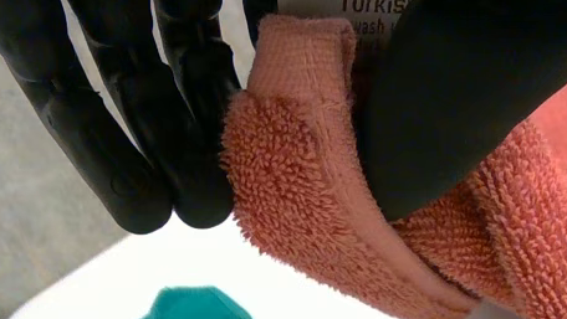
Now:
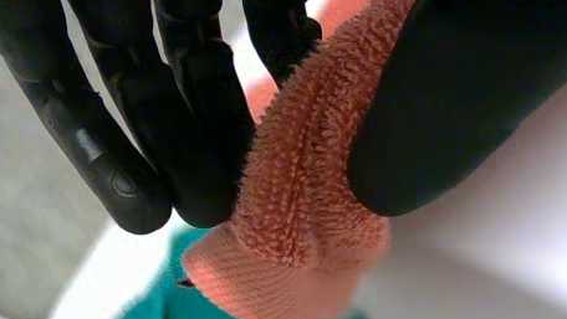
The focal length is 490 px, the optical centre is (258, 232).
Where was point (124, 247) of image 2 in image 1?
[113, 278]
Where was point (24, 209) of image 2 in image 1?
[35, 206]
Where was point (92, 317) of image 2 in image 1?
out of view
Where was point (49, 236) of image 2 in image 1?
[46, 239]
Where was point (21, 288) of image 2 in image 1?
out of view
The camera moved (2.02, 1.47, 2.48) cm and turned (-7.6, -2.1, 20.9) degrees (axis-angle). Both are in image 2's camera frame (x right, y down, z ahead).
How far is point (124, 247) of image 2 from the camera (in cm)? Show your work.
Match in image 1: (113, 278)
Lens distortion: small
Without the rotation = (113, 278) rotated by (7.6, 2.1, -20.9) degrees = (147, 259)
Shift in x = 147 − 124 = 23 px
Pixels from centre = 147 − 258 = -111 px
Depth = (focal length × move right − pixels from centre × move ahead) ÷ shift = (490 × 2.02 − (-111) × 2.48) ÷ 23 = (989.8 − (-275.28)) ÷ 23 = 1265.08 ÷ 23 = 55.0 cm
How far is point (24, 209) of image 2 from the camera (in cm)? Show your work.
Match in image 1: (35, 206)
Lens distortion: small
Without the rotation = (35, 206) rotated by (7.6, 2.1, -20.9) degrees = (49, 220)
Shift in x = 49 − 24 = 25 px
Pixels from centre = 49 − 258 = -209 px
Depth = (focal length × move right − pixels from centre × move ahead) ÷ shift = (490 × 2.02 − (-209) × 2.48) ÷ 25 = (989.8 − (-518.32)) ÷ 25 = 1508.12 ÷ 25 = 60.3 cm
